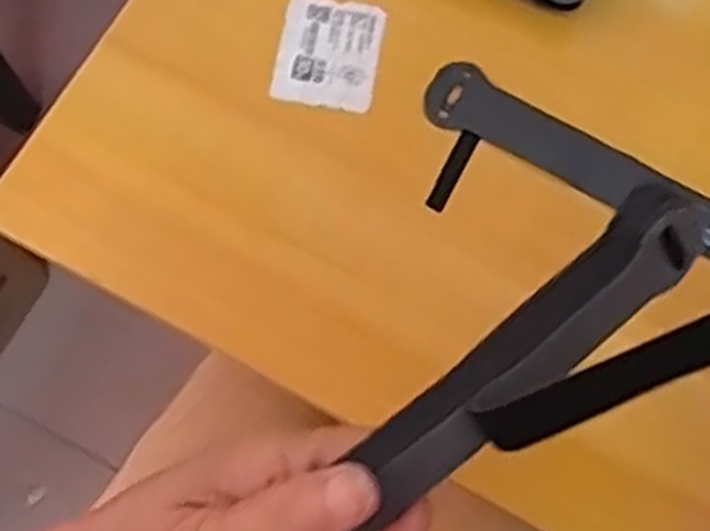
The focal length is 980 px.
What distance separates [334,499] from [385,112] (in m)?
0.25

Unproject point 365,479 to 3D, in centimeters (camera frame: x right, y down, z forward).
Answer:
(0.3, 5.7, 26.5)

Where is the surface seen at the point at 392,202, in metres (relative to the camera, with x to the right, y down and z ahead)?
(0.018, -0.030, 0.464)

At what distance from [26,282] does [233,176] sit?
19.84 inches

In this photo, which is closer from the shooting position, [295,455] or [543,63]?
[295,455]

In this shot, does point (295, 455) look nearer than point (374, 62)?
Yes

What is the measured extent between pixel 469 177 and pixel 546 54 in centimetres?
7.4

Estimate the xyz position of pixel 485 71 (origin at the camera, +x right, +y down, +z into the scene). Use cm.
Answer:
(6.4, -9.5, 47.7)

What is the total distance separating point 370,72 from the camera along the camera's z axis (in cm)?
48.2

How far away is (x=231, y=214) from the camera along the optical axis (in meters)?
0.46

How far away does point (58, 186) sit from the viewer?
1.503 ft

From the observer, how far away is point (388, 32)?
485 mm

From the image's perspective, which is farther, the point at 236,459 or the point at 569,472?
the point at 569,472

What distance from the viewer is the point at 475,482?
0.49m

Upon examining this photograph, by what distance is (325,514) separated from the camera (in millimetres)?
267

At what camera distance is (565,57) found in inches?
18.79

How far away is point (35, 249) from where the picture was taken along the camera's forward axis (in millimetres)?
461

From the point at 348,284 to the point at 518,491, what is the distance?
13.1cm

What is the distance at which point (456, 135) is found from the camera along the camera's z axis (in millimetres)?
472

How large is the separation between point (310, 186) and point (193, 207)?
0.184ft

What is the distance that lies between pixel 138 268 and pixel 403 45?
0.17 m
